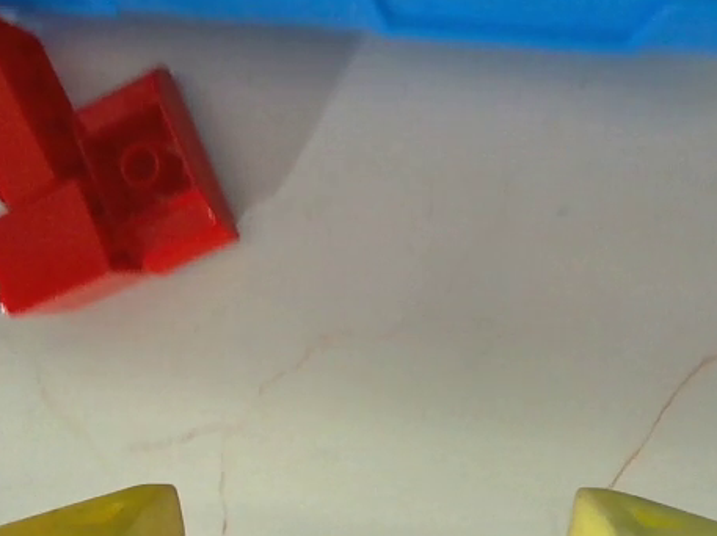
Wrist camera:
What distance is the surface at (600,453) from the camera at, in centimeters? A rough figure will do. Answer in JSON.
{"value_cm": 19}
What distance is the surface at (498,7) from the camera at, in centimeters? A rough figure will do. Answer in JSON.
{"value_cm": 16}
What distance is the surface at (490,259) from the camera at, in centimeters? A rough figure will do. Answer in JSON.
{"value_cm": 20}
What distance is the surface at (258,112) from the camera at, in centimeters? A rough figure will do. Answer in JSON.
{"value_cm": 21}
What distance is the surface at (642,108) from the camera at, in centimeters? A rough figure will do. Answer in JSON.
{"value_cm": 19}
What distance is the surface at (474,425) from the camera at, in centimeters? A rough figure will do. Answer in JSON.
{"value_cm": 20}
